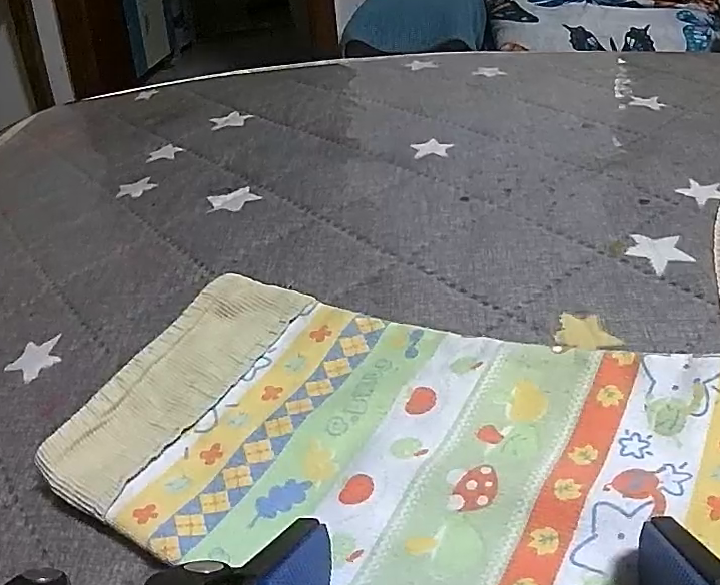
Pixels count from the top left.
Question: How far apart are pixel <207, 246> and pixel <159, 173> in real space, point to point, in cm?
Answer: 10.1 centimetres.

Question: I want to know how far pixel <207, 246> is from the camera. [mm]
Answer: 313 millimetres.

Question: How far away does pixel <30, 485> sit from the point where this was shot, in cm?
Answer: 20.6 centimetres.

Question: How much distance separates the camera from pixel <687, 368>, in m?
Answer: 0.196 metres.

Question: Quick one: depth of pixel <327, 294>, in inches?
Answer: 10.6 inches.

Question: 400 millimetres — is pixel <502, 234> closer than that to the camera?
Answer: Yes.

